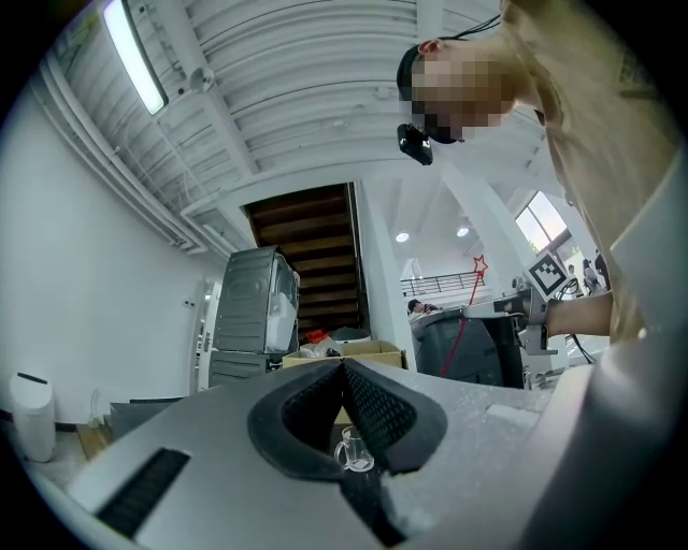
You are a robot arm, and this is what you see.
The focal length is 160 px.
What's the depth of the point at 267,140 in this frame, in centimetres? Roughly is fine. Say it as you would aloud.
One hundred twenty-four centimetres.
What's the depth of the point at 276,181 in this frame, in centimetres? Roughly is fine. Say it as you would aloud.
One hundred forty-three centimetres.
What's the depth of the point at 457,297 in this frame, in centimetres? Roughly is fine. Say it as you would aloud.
Four hundred thirty centimetres.
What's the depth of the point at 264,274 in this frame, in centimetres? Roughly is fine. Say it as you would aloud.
One hundred nineteen centimetres.
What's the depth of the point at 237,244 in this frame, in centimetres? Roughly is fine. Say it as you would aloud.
Two hundred thirty-three centimetres.
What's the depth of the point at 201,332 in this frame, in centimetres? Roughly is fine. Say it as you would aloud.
Two hundred sixteen centimetres.
